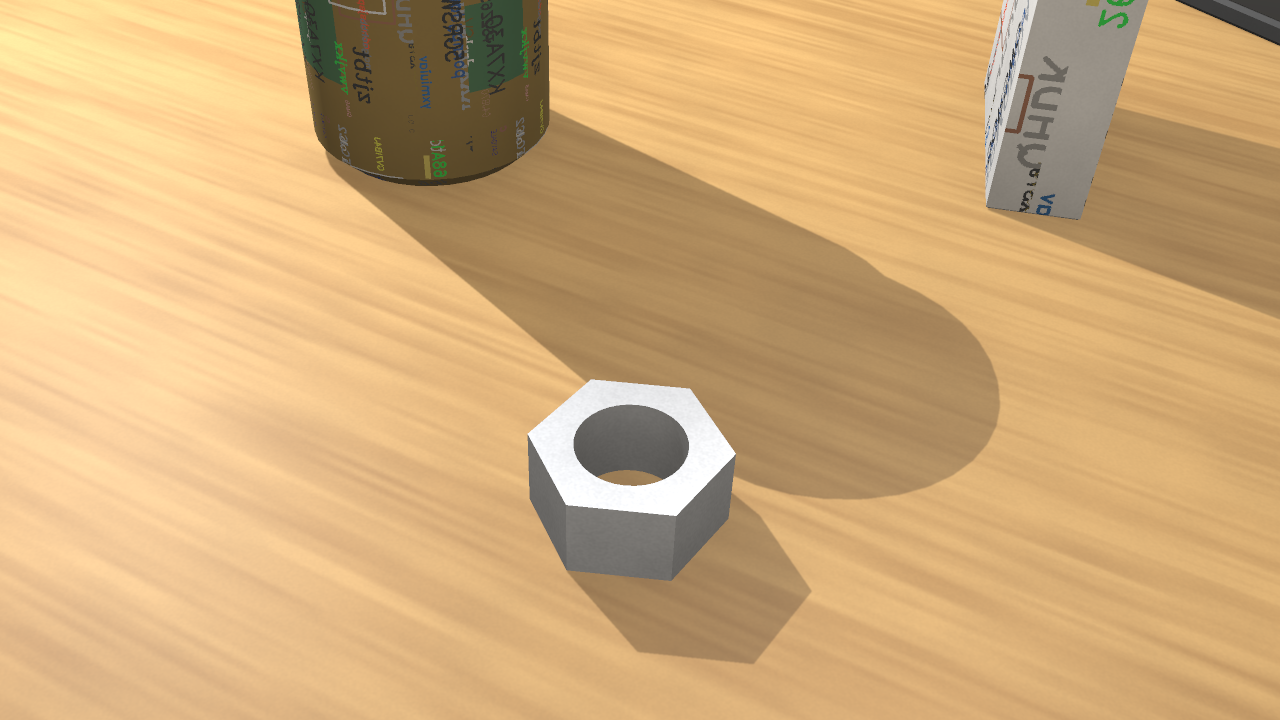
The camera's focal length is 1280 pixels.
- Could you estimate how far the nut at pixel (622,514) is from the camera? No need to be exact. Say it as you would aloud.
- Twenty-six centimetres
- How far is pixel (1078,9) from me, looking through this camera? No need to be exact. Say it as you would aloud.
- Thirty-four centimetres
- Say how far the nut at pixel (622,514) is from pixel (472,163). No need to be exact. Say it as you would aloud.
- Fifteen centimetres
- What is the range offset of pixel (461,24) behind pixel (578,466)? No need to be exact. Say it as you would aloud.
- Eight centimetres
- Estimate the camera's range to pixel (136,273). No need to be exact. Say it as you would aloud.
- Thirty-four centimetres
